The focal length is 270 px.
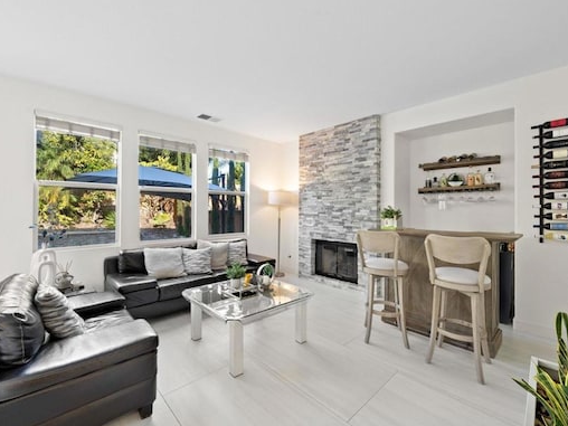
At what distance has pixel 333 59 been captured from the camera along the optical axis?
2.55 meters

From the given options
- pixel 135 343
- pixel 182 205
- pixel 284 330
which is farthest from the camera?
pixel 182 205

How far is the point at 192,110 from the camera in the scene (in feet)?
12.5

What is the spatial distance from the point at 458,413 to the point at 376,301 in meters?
1.10

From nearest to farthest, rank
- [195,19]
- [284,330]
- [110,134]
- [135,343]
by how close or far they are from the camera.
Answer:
[135,343] → [195,19] → [284,330] → [110,134]

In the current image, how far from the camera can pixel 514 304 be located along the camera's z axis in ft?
9.77

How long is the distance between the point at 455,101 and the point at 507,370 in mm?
2935

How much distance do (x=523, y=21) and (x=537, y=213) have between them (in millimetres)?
1843

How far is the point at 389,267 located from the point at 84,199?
3761 millimetres

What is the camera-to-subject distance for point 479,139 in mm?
3557

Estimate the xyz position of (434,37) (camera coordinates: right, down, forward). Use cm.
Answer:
(124, -145, 221)

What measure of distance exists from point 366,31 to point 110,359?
291 centimetres

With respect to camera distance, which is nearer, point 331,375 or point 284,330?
point 331,375

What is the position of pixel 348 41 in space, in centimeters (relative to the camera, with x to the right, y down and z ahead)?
(54, -146, 227)

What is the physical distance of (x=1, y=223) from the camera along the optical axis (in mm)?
2835

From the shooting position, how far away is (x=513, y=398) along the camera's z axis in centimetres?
190

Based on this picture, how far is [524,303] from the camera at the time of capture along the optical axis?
9.51 feet

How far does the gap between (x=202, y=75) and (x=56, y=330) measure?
8.37 ft

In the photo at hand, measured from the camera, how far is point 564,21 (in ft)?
6.70

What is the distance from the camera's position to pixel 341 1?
1837 mm

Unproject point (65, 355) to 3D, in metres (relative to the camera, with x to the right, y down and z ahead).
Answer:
(-1.24, 0.81, 1.53)

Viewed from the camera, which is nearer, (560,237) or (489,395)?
(489,395)

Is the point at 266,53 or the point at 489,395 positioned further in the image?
the point at 266,53
